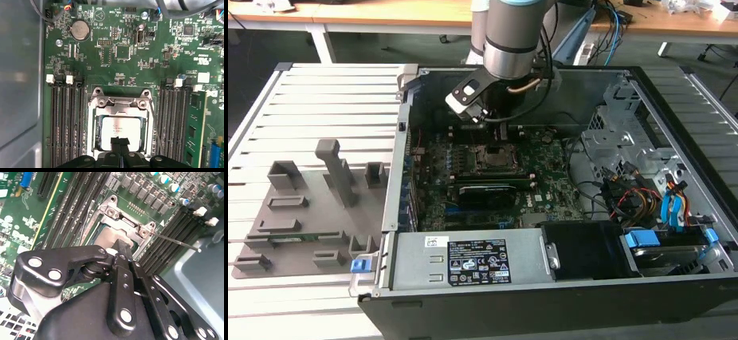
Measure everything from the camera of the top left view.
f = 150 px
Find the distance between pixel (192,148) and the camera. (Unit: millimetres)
163 millimetres, roughly.
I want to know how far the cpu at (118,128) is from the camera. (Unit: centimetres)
Looks like 17.4 centimetres.
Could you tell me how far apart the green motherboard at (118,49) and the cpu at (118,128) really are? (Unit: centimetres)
Somewhere around 9.0 centimetres.
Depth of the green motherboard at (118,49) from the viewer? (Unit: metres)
Close to 0.177 metres.
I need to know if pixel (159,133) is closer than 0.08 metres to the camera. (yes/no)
No.
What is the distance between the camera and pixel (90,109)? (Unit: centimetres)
17.7 centimetres.
